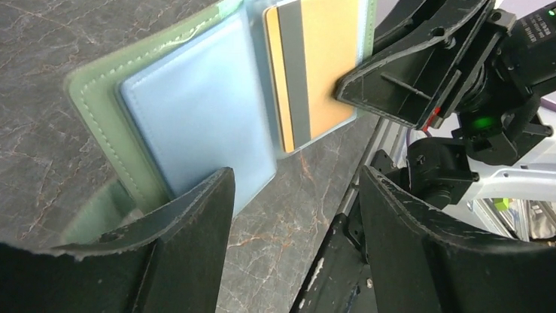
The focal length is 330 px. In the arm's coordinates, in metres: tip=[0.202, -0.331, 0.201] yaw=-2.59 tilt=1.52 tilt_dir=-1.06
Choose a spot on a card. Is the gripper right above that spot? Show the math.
Card: pixel (322, 49)
Going straight down, the gripper lands at: (253, 200)
Offset right in the image ≈ -0.004 m
Offset up in the image ≈ 0.059 m
Image right, in the arm's axes = (cos(yaw), sin(yaw)) = (cos(-2.59), sin(-2.59)) = (-0.852, -0.524)
Image up, in the arm's axes = (-sin(yaw), cos(yaw)) = (0.524, -0.852)
Move = offset right × image right + offset up × image up = -0.004 × (-0.852, -0.524) + 0.059 × (0.524, -0.852) = (0.034, -0.048) m
Target = tip + move = (0.202, -0.331) + (0.034, -0.048) = (0.236, -0.379) m
Length of the move = √(0.034² + (-0.048)²) = 0.059 m
Lined up (within 0.02 m)? 0.059 ≥ 0.02, so no
